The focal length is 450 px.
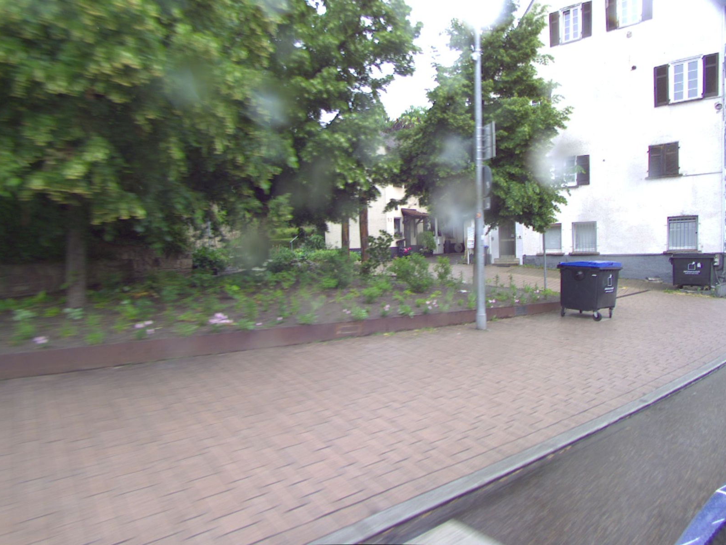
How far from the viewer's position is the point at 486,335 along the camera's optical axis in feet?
26.3

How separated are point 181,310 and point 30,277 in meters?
5.79

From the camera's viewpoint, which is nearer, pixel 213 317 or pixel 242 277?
pixel 213 317

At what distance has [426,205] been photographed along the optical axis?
45.8 feet

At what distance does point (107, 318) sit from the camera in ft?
20.7

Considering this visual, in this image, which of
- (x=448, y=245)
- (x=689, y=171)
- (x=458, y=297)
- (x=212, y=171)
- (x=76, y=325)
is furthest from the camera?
(x=448, y=245)

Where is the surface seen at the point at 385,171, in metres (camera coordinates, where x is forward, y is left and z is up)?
(10.42, -0.54, 2.24)

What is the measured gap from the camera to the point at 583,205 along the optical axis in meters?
18.9

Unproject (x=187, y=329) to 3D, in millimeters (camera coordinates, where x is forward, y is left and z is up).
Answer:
(5890, 2274, -709)

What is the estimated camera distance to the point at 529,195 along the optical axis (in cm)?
1096

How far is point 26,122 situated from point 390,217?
68.5ft

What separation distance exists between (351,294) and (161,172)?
4382mm

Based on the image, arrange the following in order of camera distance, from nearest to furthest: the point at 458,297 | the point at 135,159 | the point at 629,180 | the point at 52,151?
1. the point at 52,151
2. the point at 135,159
3. the point at 458,297
4. the point at 629,180

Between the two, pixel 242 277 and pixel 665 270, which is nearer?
pixel 242 277

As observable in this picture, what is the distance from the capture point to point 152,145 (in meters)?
6.18

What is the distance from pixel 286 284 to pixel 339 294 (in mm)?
1248

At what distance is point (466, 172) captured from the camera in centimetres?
1095

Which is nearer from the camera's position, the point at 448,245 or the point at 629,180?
the point at 629,180

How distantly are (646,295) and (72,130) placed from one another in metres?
15.1

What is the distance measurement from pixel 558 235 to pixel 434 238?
1039 centimetres

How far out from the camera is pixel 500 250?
2129cm

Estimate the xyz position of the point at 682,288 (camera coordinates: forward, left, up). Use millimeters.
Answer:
(15129, -10831, -530)

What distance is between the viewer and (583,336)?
8185mm
